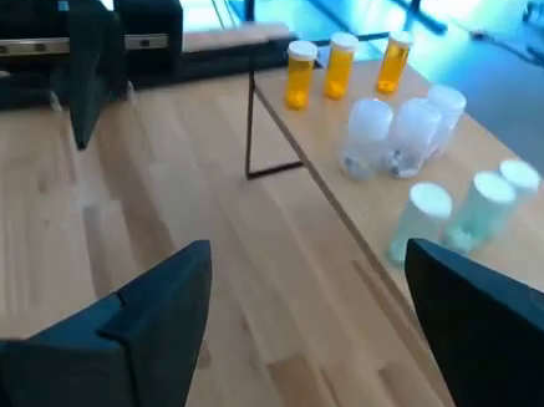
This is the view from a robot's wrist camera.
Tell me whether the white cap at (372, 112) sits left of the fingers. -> no
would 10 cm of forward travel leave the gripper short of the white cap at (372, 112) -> yes
